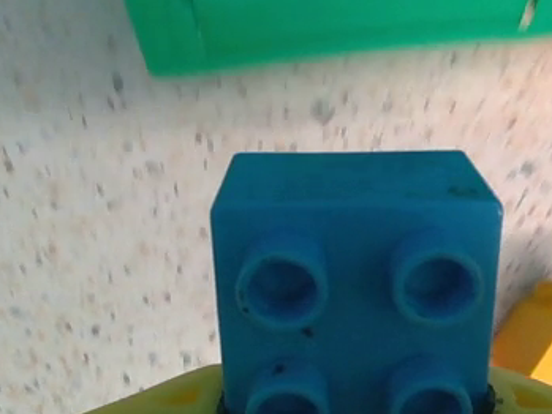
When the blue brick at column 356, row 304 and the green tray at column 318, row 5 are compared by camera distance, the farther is the green tray.
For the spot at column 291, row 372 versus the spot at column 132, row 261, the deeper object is the spot at column 132, row 261.
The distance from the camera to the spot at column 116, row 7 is 7.6 inches.
